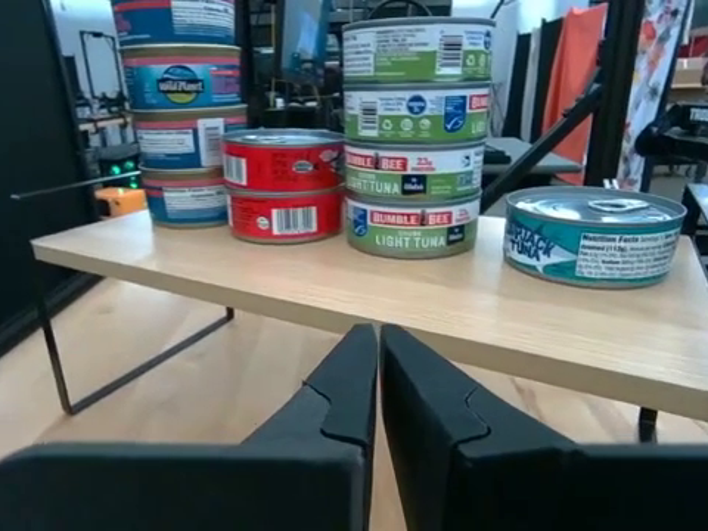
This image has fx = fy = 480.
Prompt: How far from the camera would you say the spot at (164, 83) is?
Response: 32.2 centimeters

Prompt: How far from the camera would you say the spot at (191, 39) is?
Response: 31.8 centimeters

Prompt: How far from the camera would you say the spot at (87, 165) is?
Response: 169.1 centimeters

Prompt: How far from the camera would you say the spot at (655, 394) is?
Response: 17.4 centimeters

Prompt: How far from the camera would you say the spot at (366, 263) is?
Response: 28.8 centimeters

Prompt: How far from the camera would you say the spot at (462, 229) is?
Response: 29.3 centimeters

